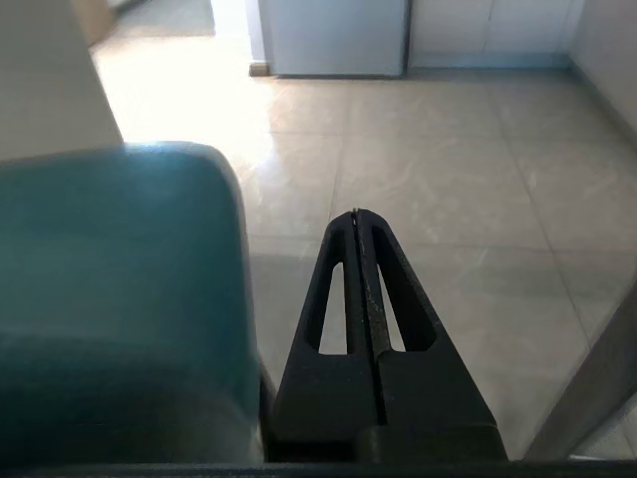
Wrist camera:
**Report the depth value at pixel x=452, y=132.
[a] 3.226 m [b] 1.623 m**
b

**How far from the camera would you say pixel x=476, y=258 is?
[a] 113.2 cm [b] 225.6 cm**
a

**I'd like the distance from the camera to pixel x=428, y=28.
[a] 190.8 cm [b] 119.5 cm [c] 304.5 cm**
a

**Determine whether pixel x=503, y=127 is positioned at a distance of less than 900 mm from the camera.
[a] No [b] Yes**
a

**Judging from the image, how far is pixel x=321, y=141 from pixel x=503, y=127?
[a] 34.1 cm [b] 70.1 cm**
b

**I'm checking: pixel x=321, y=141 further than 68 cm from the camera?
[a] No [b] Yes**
b

